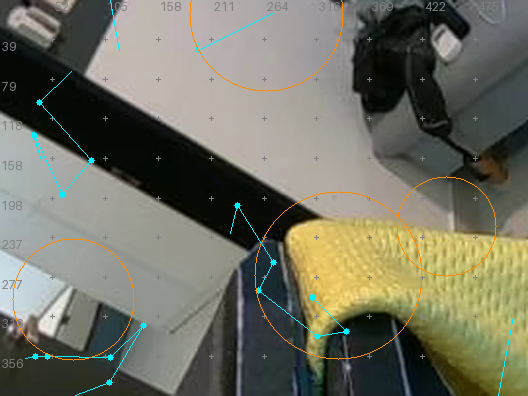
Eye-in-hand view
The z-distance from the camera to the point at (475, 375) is 0.084 m.
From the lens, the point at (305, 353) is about 0.079 m away.
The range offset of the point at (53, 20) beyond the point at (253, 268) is 1.298 m.
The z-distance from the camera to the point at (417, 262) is 0.089 m.
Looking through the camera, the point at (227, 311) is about 0.083 m away.
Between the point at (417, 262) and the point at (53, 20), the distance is 1.393 m.
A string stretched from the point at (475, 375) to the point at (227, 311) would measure 0.027 m.
